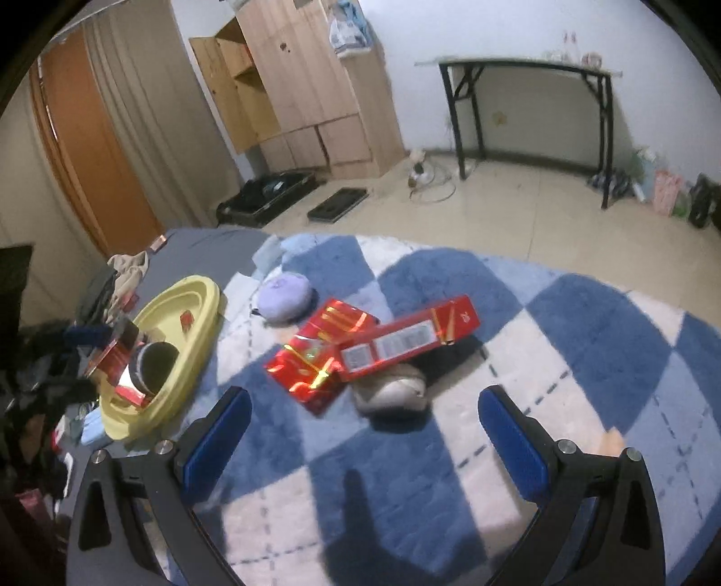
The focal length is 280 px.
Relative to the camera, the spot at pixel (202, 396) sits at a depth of 0.324 m.
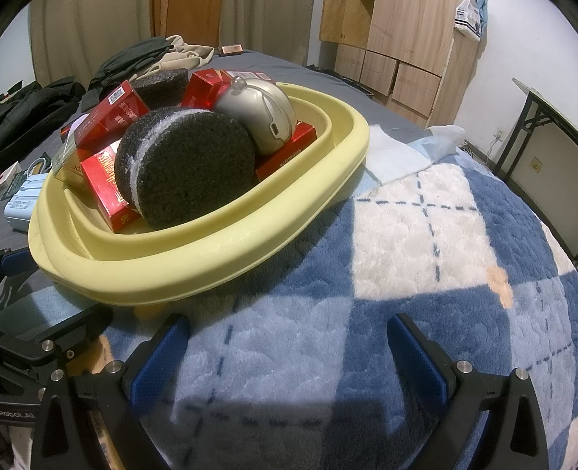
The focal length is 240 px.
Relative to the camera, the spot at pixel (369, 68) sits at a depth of 1.571 m.
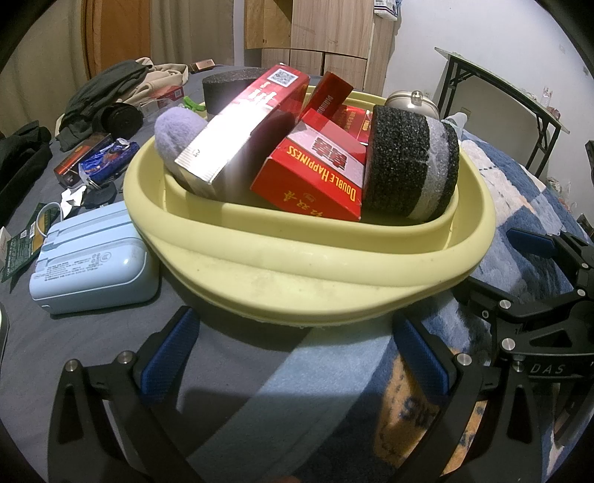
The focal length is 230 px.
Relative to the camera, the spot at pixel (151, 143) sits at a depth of 0.129 m.
